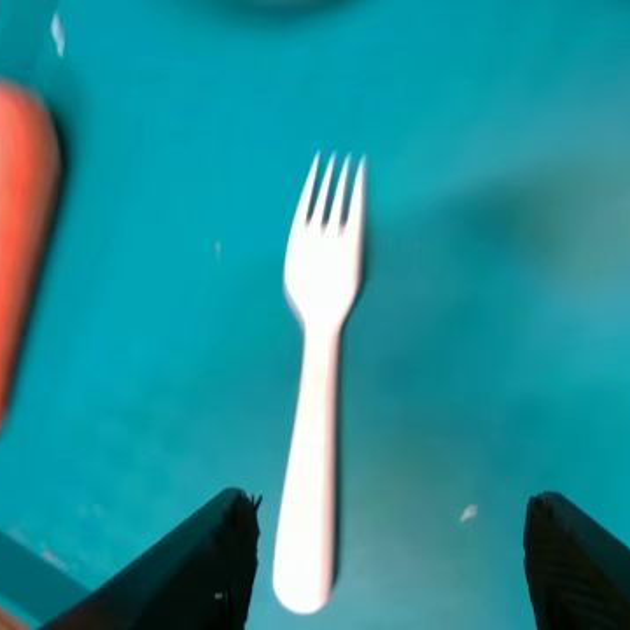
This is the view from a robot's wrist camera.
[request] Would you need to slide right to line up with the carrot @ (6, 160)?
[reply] No.
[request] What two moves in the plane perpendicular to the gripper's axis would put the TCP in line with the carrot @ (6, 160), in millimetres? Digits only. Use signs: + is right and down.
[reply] -129, -39
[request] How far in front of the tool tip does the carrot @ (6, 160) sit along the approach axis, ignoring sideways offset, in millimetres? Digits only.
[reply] 119
